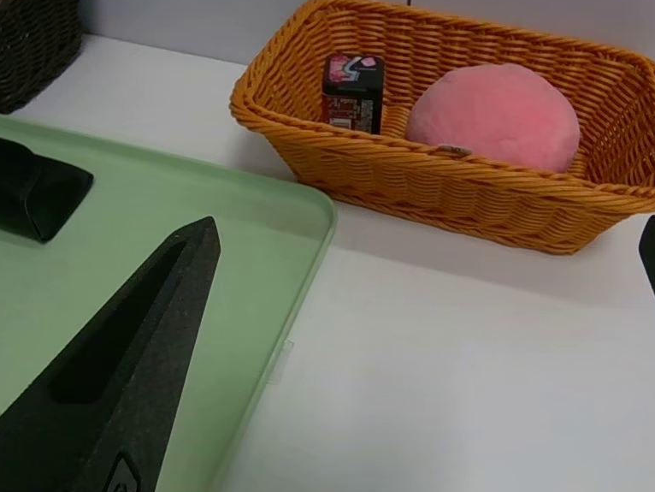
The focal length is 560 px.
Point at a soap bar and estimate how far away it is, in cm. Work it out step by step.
Position in the image: (351, 74)
Opposite edges: (323, 91), (382, 95)
Apparent size = sqrt((382 - 323)**2 + (95 - 91)**2) = 59 px
Real size ~ 3.9 cm
Distance from the camera = focal length * real size / apparent size = 560 * 3.9 / 59 = 37.0 cm
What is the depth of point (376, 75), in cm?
37.3
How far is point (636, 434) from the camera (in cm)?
31.7
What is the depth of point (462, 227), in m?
0.408
